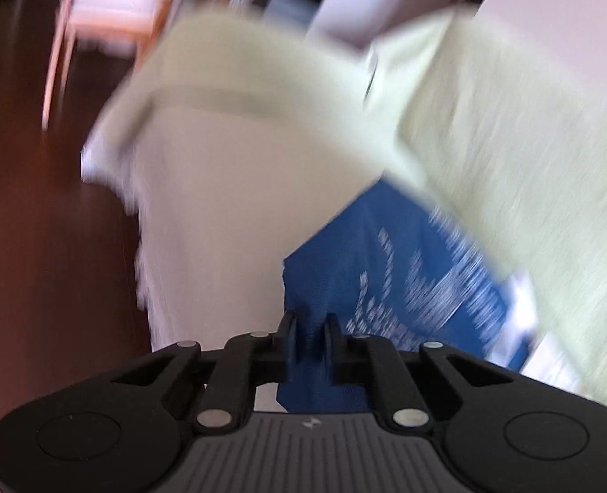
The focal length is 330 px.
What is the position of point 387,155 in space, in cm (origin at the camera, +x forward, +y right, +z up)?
(74.8, 19.8, 21.7)

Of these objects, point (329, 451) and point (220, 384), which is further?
point (220, 384)

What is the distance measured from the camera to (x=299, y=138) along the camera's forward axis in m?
0.597

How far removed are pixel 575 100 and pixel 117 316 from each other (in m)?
1.123

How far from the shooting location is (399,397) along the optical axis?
0.065 metres

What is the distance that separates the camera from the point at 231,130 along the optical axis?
21.08 inches

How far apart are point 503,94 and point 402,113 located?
0.904 feet

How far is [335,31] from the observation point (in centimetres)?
247.4

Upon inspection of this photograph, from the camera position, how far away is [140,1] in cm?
106.8

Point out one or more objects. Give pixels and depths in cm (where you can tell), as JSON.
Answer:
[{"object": "dark wooden floor", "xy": [23, 273]}, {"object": "blue shopping bag", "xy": [402, 273]}, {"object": "pale green cover", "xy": [242, 201], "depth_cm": 41.1}]

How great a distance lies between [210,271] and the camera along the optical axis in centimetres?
34.2

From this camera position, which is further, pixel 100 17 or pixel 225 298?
pixel 100 17

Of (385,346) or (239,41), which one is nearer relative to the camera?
(385,346)

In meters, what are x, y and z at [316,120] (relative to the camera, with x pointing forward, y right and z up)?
(0.666, 0.026, 0.266)

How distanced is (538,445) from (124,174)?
0.890 m

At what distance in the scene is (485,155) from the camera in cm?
58.7

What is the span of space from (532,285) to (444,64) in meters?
0.552

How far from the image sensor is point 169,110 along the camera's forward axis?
0.577 metres
